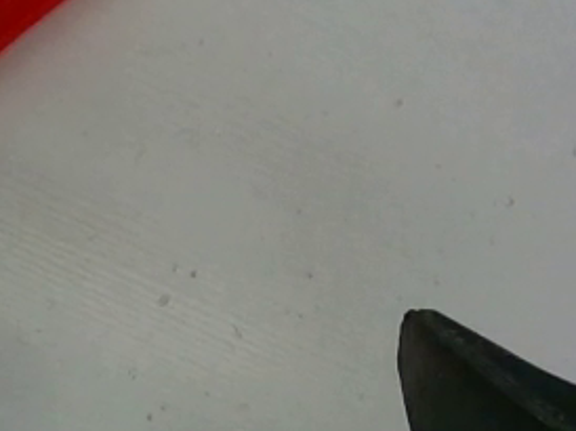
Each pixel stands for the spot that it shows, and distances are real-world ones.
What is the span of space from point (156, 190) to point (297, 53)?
0.291 feet

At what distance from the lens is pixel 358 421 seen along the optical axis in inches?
13.89

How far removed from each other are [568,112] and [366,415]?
18.5cm

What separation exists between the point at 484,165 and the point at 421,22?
2.86 inches

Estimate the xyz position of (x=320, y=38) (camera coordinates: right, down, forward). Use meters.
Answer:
(0.013, -0.077, 0.362)

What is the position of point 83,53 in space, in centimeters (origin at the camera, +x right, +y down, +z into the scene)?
(-7.9, -6.3, 31.1)

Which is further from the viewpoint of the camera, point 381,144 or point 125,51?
point 381,144

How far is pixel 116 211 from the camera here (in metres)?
0.312

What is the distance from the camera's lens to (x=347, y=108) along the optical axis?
365 millimetres

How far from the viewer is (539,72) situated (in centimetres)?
41.8

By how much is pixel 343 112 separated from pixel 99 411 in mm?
163

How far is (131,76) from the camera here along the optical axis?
320mm

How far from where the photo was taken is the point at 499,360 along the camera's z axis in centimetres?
11.8

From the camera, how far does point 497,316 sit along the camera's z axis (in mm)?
392

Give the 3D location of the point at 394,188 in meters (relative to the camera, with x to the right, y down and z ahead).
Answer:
(0.046, -0.012, 0.372)

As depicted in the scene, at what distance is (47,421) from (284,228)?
12.4 centimetres

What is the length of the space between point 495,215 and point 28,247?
218mm

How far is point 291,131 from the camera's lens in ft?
1.150

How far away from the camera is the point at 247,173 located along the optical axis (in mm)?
339
